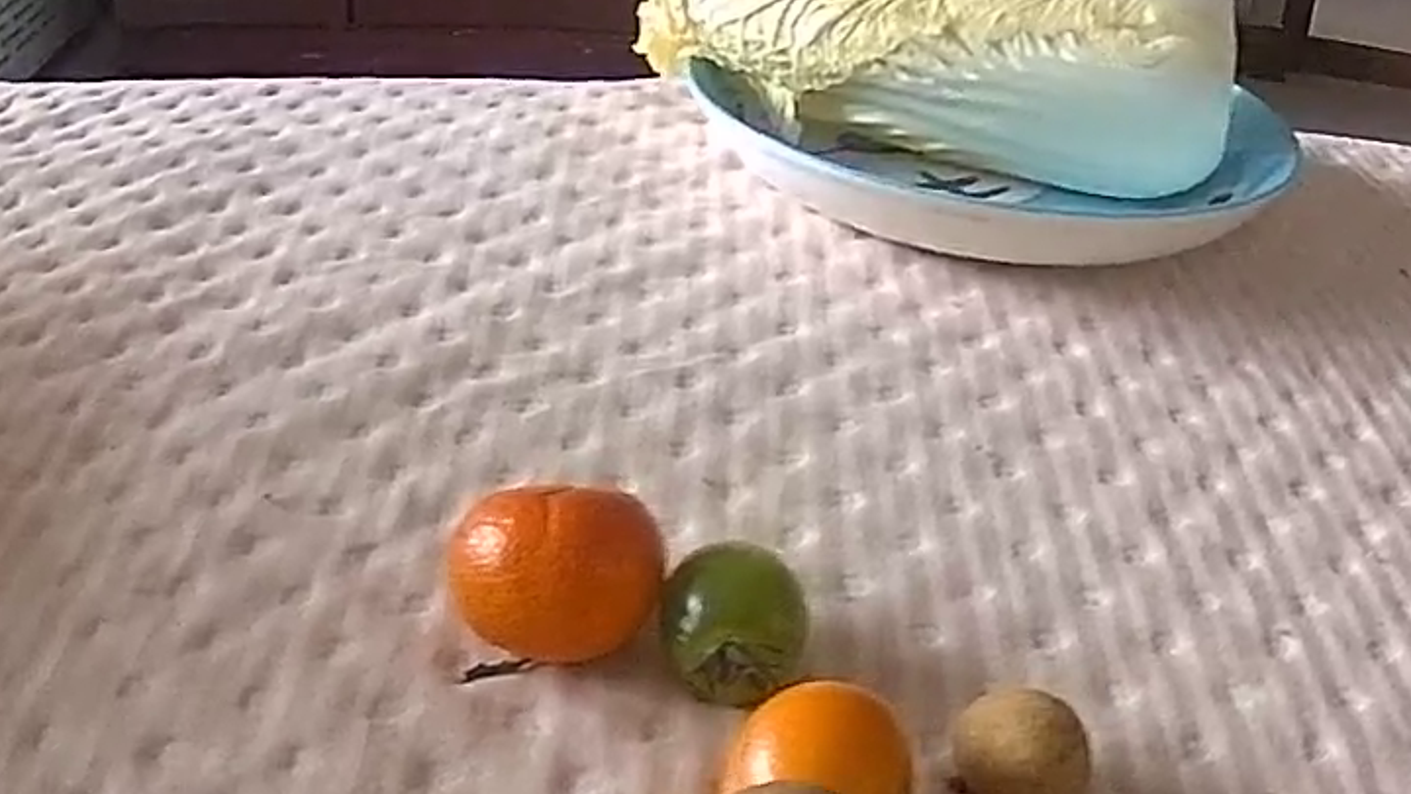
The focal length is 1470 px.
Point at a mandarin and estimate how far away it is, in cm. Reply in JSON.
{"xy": [559, 571], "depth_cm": 25.3}
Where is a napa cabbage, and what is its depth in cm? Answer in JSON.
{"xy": [951, 48], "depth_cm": 42.4}
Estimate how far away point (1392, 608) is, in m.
0.306
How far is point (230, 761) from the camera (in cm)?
24.1
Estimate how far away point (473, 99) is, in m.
0.502
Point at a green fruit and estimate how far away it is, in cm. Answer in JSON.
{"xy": [735, 626], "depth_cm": 25.6}
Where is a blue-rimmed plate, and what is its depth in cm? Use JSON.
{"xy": [990, 224], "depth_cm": 39.5}
